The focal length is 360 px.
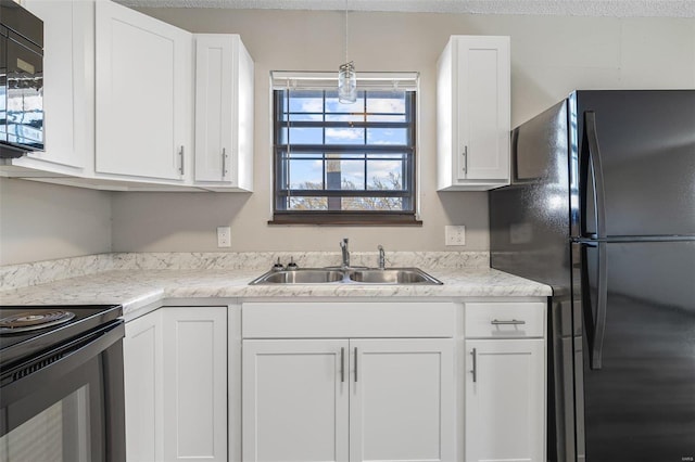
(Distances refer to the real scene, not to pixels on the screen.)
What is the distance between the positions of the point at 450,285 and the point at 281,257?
1.05 meters

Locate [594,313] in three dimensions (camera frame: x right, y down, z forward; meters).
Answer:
(0.93, 0.31, 1.37)

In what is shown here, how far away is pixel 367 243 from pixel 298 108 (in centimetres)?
97

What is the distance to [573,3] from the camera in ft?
7.10

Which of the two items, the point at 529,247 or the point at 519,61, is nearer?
the point at 529,247

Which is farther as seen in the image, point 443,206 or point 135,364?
point 443,206

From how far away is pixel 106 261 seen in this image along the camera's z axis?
211 centimetres

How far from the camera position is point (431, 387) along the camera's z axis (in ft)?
5.16

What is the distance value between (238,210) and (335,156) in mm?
699

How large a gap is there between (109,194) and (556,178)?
2.42 metres

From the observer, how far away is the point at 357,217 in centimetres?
229

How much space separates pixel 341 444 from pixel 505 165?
158 centimetres

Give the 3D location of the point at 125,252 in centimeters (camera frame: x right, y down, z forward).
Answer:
(-135, 13, 220)

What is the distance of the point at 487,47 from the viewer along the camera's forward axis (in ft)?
6.27

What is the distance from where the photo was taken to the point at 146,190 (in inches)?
86.0

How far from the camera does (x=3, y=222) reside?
1500 millimetres

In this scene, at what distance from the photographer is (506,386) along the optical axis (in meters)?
1.59

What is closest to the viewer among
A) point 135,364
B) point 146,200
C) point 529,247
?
point 135,364

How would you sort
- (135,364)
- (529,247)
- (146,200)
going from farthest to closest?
(146,200) > (529,247) > (135,364)

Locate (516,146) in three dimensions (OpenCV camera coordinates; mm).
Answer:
(872, -434, 1873)

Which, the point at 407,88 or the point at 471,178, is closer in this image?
the point at 471,178

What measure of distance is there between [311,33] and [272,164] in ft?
2.75

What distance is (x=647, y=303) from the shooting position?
140 centimetres
